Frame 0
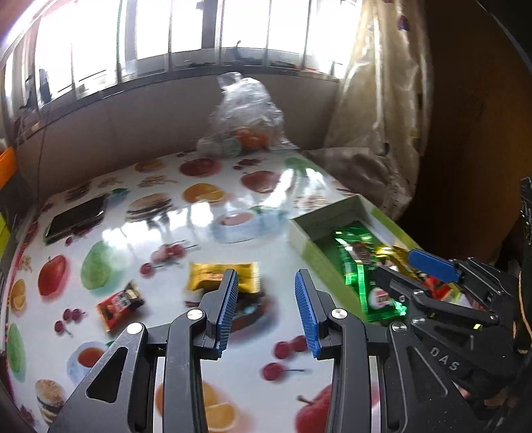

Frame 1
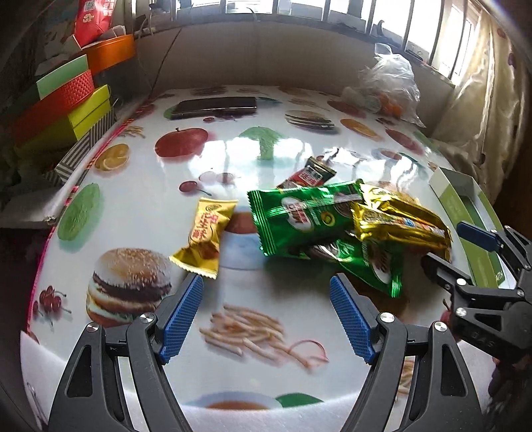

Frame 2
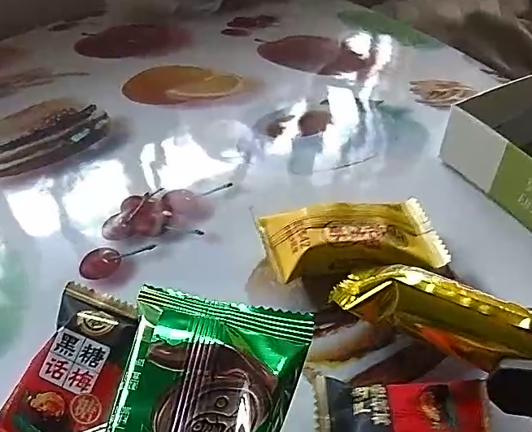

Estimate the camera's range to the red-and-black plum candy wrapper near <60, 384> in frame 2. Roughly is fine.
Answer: About 15 centimeters
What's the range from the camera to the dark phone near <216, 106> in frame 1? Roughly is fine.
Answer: About 33 centimeters
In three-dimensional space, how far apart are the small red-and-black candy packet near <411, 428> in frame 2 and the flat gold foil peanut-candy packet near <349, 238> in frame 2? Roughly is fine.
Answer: About 8 centimeters
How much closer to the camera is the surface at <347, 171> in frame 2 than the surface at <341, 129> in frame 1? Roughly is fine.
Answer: 6 centimeters
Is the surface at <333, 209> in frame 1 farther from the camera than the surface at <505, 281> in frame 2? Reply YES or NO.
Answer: NO
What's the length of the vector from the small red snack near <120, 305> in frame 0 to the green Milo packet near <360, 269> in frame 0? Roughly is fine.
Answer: About 27 centimeters
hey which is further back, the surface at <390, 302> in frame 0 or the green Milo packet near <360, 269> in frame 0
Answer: The green Milo packet near <360, 269> in frame 0
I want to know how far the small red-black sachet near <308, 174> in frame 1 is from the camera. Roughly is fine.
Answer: About 22 centimeters
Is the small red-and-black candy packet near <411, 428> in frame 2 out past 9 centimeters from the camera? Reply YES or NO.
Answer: YES
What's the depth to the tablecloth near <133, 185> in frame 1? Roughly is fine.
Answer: About 21 centimeters
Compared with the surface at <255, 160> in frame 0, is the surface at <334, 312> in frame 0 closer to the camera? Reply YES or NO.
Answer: YES
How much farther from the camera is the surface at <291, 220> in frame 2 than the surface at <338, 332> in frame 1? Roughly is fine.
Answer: 7 centimeters
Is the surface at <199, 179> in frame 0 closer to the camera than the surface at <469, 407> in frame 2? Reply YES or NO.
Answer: NO
